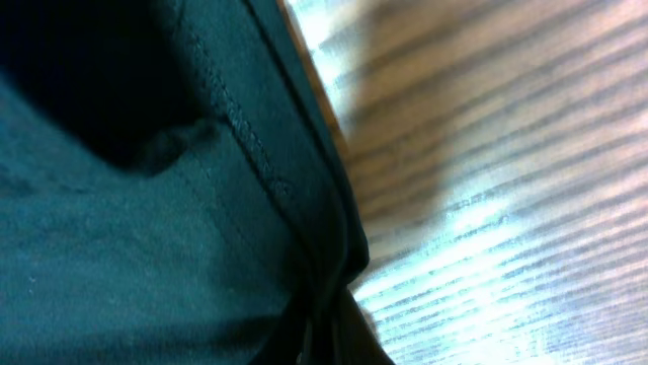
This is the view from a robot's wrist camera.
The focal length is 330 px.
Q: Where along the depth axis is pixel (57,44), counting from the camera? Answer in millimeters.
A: 78 millimeters
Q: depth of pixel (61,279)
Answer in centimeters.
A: 10.8 centimeters
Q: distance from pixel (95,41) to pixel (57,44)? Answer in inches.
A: 0.4 inches
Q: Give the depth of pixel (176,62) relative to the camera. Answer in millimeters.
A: 78 millimeters
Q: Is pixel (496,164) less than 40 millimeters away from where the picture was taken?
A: no
